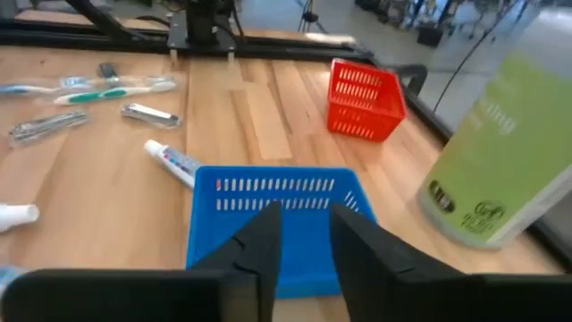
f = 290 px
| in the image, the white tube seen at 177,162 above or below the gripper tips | above |
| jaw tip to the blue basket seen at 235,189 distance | 18.0 centimetres |
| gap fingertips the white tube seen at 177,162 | 24.5 centimetres |
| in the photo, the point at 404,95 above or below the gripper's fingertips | above |
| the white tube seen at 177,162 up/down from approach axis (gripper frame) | down by 5.6 centimetres |
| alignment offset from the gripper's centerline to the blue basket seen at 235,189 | left by 5.7 centimetres, down by 6.6 centimetres |
